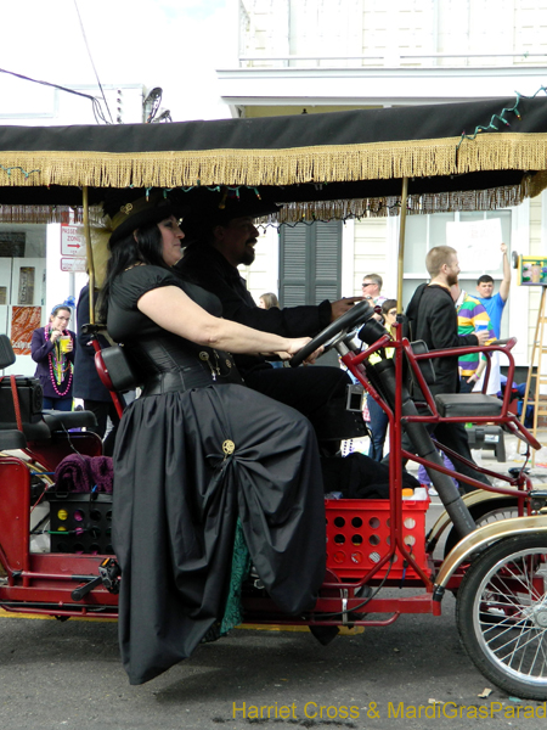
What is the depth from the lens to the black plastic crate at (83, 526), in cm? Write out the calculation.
Opposite edges: (49, 523), (111, 523)
Actual size across the line of sight ≈ 28.3 cm
Apparent size = 111 - 49 = 62 px
Focal length ≈ 830 px
Depth = focal length × actual size / apparent size = 830 × 28.3 / 62 = 378.9 cm
